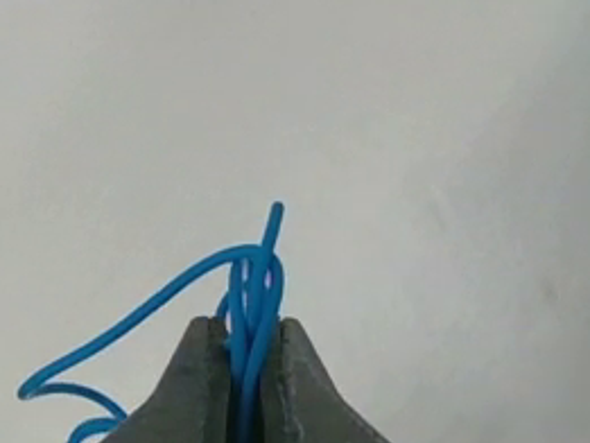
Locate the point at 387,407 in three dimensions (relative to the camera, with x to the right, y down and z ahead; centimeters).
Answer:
(2.2, 4.6, 24.0)

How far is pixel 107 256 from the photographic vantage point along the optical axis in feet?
0.908

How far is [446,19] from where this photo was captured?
10.16 inches

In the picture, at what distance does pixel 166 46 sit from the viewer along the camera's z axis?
286 millimetres

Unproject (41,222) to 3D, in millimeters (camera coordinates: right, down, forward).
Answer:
(-75, 0, 287)

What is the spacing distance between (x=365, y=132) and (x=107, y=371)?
0.096 meters

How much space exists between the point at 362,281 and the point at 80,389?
0.281 feet

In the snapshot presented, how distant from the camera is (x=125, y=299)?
27.1 centimetres

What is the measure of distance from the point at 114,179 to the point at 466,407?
119 millimetres

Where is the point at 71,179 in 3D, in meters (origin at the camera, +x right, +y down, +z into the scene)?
(-0.066, -0.012, 0.287)

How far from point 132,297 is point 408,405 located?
0.083 m

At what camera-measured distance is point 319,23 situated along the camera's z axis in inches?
10.64

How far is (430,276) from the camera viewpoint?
0.799ft

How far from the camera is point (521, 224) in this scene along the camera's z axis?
239mm

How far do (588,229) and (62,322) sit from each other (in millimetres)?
145

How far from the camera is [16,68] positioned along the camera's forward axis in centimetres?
30.3

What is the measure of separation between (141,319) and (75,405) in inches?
1.20

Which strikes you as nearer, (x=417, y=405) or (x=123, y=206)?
(x=417, y=405)

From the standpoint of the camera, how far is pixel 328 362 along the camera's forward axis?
0.812 feet
